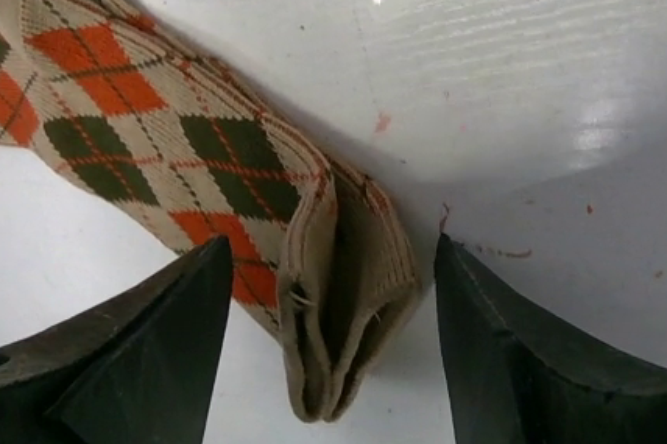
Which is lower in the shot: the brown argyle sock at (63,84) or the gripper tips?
The gripper tips
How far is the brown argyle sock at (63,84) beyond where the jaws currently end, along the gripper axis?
0.077 metres
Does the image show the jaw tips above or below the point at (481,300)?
Above
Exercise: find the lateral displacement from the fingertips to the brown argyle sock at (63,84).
Left by 0.096 metres
